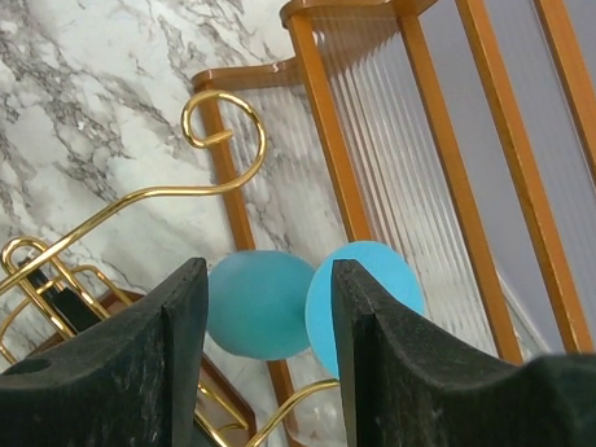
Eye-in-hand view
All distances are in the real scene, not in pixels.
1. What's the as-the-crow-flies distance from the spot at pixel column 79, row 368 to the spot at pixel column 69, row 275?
Best guess: 15 cm.
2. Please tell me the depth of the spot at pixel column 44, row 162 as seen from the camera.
Roughly 46 cm from the viewpoint.
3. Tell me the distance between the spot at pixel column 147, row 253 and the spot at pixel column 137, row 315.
Best guess: 41 cm.
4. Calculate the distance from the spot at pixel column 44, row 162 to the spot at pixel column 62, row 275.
Just about 29 cm.
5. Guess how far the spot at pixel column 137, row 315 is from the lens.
The depth is 10 cm.
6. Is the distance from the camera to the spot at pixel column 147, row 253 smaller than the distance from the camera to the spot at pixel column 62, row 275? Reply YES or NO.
NO
